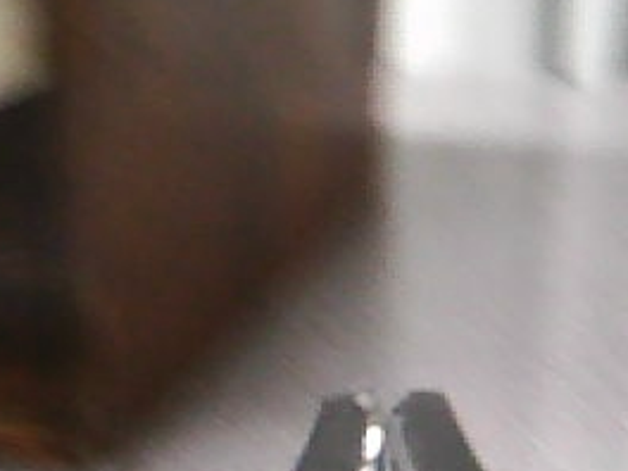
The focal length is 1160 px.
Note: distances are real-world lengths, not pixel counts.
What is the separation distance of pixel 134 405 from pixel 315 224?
149mm

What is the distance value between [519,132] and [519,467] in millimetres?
342

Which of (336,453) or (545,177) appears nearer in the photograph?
(336,453)

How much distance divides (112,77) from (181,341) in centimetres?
9.6

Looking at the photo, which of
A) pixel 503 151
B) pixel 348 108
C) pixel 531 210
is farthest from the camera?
pixel 503 151

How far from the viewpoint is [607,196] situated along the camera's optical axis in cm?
53.3

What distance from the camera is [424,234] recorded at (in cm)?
49.2

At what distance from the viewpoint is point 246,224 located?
0.393 m

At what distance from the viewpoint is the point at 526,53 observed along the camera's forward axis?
77.6 cm

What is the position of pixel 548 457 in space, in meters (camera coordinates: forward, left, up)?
(0.324, -0.065, -0.061)

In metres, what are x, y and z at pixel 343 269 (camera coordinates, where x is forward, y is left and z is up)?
(0.457, -0.012, -0.013)

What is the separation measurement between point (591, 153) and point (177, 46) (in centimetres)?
32.7

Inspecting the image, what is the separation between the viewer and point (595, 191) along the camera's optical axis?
53.7 centimetres

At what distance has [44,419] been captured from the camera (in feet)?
1.066

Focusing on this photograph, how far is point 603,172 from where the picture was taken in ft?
1.848

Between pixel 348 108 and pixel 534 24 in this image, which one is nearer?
pixel 348 108

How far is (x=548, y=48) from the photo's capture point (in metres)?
0.770

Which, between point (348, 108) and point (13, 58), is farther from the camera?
point (348, 108)

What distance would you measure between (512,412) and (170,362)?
103mm

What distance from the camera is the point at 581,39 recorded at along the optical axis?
745mm

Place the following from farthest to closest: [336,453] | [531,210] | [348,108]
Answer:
[531,210], [348,108], [336,453]

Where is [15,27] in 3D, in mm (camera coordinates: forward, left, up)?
(281, 71, 50)

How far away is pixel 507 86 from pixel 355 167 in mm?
260
